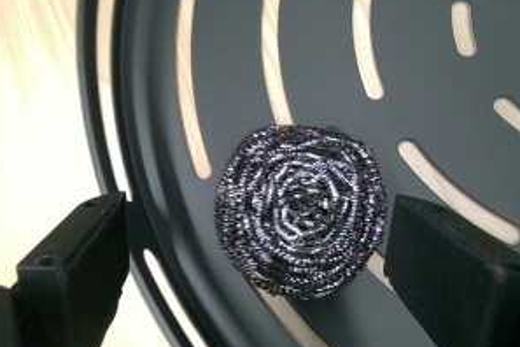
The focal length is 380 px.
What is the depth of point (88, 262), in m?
0.07
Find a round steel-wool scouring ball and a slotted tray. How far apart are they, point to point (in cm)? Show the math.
Round steel-wool scouring ball: at (302, 191), depth ≈ 12.0 cm
Slotted tray: at (499, 170), depth ≈ 14.9 cm
Offset in the image plane ≈ 8.5 cm
Depth offset = 14.9 - 12.0 = 2.9 cm
Distance = sqrt(offset in the image plane^2 + depth offset^2) = sqrt(8.5^2 + 2.9^2) = 9.0 cm
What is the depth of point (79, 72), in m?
0.18
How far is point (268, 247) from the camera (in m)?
0.12
